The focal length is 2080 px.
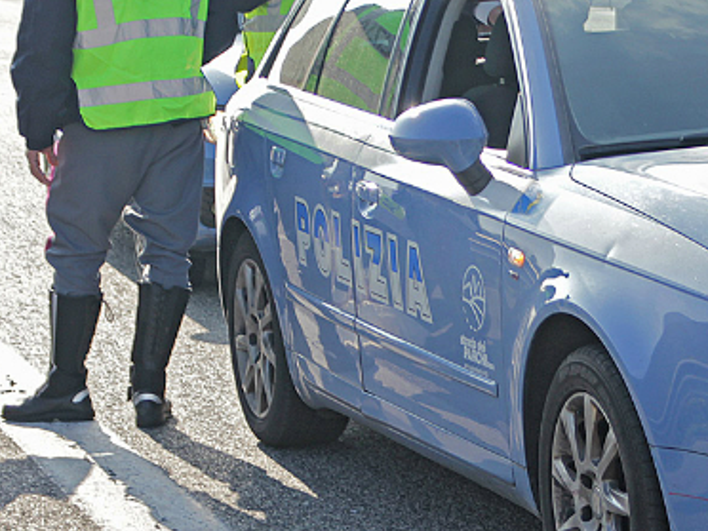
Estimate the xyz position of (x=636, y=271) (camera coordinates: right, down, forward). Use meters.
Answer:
(0.56, 0.01, 4.09)

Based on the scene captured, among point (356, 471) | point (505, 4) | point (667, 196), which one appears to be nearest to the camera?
point (667, 196)

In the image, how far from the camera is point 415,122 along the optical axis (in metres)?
4.77

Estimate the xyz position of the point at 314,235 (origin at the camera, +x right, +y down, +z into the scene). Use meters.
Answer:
(-0.11, -0.09, 5.91)

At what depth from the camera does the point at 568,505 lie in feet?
14.6

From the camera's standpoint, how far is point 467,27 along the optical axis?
545 cm

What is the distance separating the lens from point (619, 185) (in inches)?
173

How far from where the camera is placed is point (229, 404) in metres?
7.11

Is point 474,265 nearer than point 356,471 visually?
Yes

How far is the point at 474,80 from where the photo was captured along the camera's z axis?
5.34m

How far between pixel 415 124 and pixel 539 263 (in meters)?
0.51

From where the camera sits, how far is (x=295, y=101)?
6.26 meters

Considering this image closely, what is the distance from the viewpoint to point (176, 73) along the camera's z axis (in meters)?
6.94

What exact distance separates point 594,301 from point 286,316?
2.11 metres

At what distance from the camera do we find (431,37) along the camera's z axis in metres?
5.51

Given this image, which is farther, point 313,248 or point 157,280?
point 157,280

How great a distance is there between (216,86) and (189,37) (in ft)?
0.62

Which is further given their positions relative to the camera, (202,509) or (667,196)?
(202,509)

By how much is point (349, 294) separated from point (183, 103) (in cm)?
157

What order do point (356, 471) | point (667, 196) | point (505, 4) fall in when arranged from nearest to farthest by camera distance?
point (667, 196)
point (505, 4)
point (356, 471)

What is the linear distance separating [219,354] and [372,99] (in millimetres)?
2404

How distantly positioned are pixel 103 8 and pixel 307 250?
1.32 m

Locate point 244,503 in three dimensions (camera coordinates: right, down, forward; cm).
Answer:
(-30, 66, 585)
